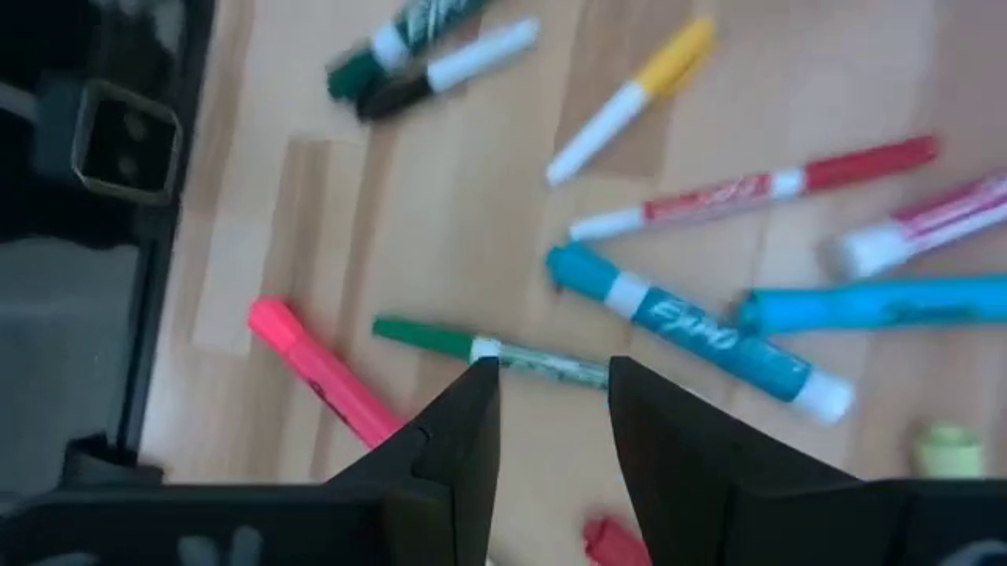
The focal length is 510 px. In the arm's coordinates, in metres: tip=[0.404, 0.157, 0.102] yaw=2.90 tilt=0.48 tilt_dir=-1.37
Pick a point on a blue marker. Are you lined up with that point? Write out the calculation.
Blue marker: at (691, 334)
Going straight down, the gripper lands at: (586, 348)
Offset right in the picture ≈ 0.040 m
Offset up in the picture ≈ 0.007 m
Picture right, in the arm's axes = (cos(yaw), sin(yaw)) = (cos(2.90), sin(2.90)) = (-0.971, 0.239)
Picture up, in the arm's axes = (-sin(yaw), cos(yaw)) = (-0.239, -0.971)
Move = offset right × picture right + offset up × picture up = 0.040 × (-0.971, 0.239) + 0.007 × (-0.239, -0.971) = (-0.041, 0.003) m
Goal = tip + move = (0.404, 0.157) + (-0.041, 0.003) = (0.363, 0.160) m
Length of the move = √((-0.041)² + 0.003²) = 0.041 m
Lined up (within 0.02 m)? 0.041 ≥ 0.02, so no
